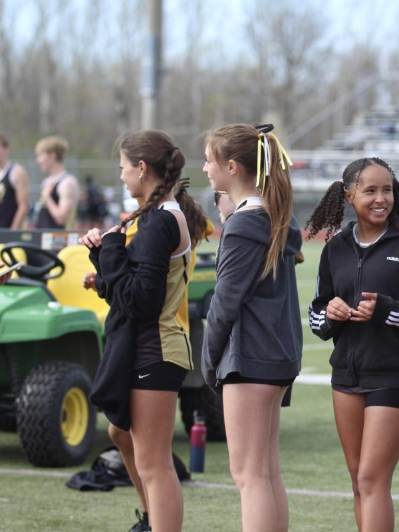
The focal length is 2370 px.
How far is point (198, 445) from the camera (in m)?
14.258
